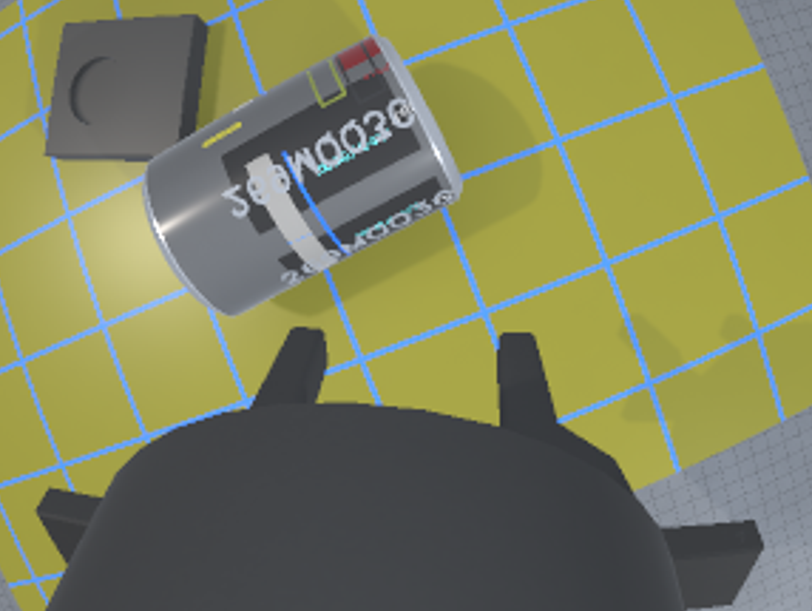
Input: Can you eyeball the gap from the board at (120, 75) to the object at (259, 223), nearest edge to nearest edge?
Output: Roughly 0.008 meters.
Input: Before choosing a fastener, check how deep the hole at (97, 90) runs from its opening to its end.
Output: Roughly 0.005 meters.
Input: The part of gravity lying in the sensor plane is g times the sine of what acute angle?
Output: Roughly 6 deg.
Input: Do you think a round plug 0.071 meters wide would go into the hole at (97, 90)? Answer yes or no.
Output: No.
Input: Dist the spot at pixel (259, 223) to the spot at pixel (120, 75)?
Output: Roughly 0.134 meters.
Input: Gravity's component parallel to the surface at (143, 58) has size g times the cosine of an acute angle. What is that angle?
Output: Roughly 90 deg.
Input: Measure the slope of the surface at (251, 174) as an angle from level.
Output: Roughly 2 deg.
